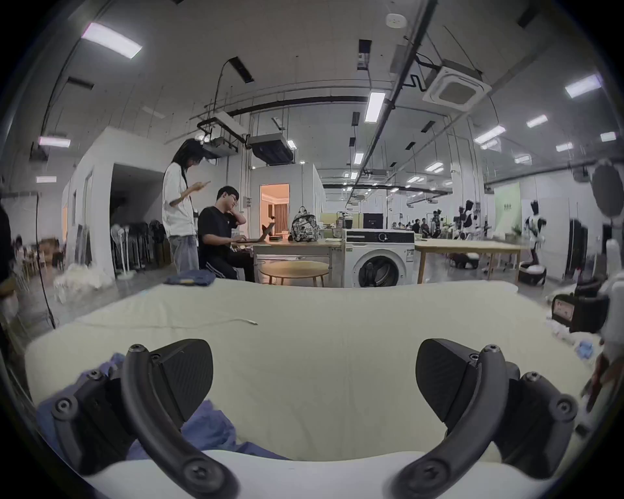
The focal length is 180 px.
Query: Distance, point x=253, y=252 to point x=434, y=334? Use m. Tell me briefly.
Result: Approximately 1.74m.
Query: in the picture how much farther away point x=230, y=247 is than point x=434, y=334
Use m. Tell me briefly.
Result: Point x=230, y=247 is 1.22m farther back.
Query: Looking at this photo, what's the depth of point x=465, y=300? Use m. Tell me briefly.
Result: Looks like 0.66m.
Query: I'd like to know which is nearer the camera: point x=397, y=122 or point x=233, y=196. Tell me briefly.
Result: I'd say point x=233, y=196.
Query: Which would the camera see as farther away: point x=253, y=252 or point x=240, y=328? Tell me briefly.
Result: The farther one is point x=253, y=252.
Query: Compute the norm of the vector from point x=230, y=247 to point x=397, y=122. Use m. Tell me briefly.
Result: It's about 7.72m.
